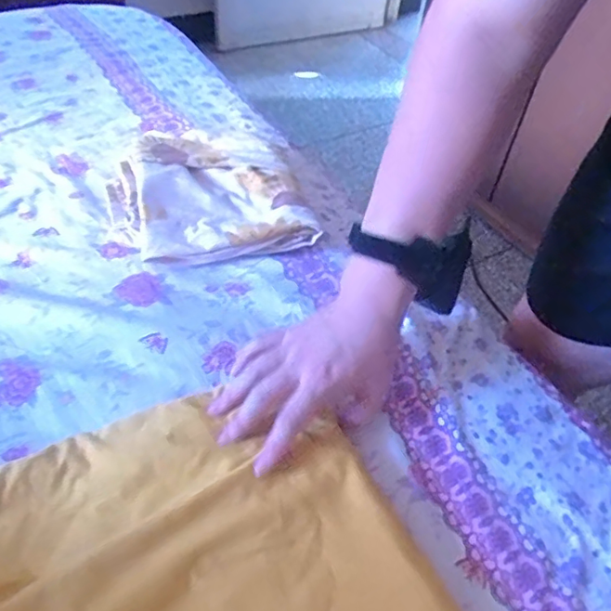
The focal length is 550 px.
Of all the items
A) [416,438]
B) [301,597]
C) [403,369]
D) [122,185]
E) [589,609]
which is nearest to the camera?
[301,597]

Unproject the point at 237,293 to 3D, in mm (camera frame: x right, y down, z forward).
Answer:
(-71, -13, 578)

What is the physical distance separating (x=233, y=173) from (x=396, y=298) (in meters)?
0.30

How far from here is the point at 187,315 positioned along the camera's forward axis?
21.55 inches

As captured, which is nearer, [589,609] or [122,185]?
[589,609]

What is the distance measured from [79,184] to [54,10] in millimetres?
595

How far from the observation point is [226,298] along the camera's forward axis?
572 millimetres

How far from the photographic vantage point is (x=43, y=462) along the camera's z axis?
0.43 metres

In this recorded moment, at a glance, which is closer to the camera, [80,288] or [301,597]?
[301,597]

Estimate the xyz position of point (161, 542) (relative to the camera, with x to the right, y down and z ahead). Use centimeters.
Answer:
(-9.6, 15.7, 37.4)

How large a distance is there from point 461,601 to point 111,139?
2.281 ft

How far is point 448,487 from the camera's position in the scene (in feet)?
1.51

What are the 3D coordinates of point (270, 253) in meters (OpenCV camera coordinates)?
(-0.038, -0.057, 0.604)

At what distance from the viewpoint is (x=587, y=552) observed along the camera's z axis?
0.43 meters

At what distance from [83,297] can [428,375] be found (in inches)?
13.72

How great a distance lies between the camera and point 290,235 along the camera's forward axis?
1.956 ft

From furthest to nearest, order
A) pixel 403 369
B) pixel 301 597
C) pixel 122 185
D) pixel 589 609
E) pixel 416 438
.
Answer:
pixel 122 185 → pixel 403 369 → pixel 416 438 → pixel 589 609 → pixel 301 597

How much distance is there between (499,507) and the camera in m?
0.45

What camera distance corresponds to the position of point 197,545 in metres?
0.38

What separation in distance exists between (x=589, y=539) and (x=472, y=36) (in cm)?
39.5

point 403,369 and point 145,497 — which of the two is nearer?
point 145,497

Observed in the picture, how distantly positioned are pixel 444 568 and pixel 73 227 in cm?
51.2

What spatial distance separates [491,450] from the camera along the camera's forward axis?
0.48m
